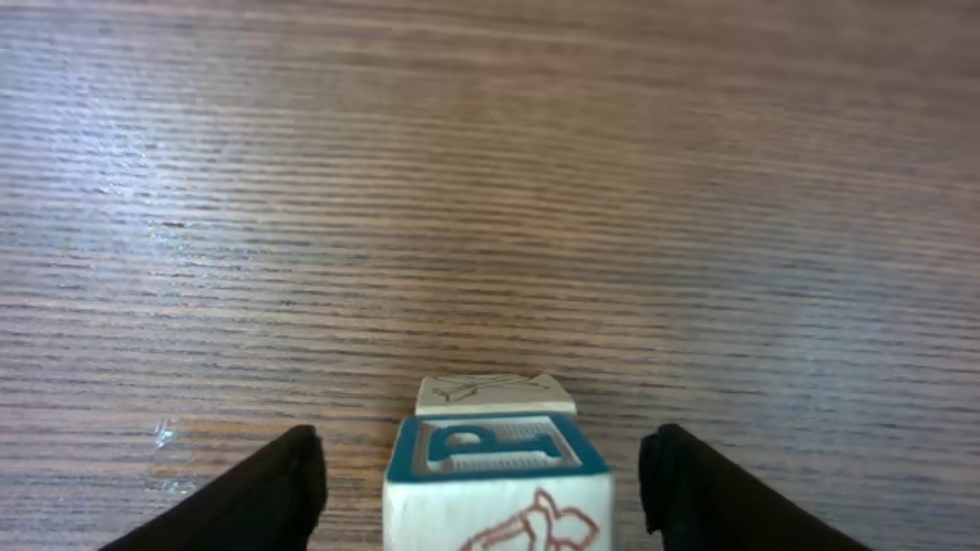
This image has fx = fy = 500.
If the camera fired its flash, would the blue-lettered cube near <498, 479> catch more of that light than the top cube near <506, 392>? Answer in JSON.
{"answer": "yes"}
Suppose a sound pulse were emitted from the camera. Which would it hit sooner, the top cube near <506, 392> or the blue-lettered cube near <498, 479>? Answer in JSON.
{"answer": "the blue-lettered cube"}
